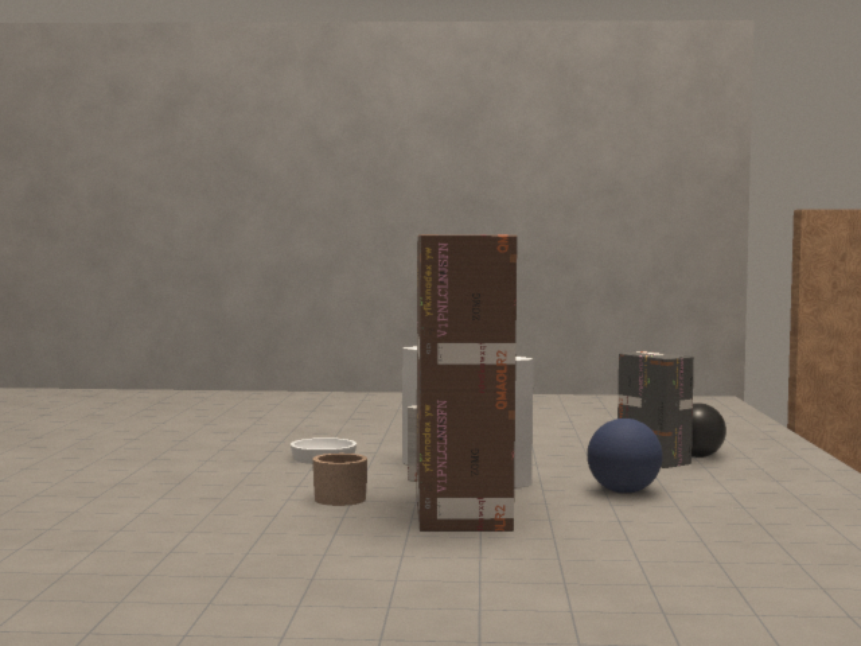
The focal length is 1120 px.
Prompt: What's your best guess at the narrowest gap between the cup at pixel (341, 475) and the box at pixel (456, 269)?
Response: About 1.7 inches

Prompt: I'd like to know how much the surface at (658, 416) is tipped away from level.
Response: About 90 degrees

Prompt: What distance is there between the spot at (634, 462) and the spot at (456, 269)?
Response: About 10.0 inches

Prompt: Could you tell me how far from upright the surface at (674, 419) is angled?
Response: About 0 degrees

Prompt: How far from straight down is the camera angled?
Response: About 86 degrees

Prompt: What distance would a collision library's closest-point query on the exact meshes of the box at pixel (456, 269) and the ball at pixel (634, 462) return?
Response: About 3.2 inches

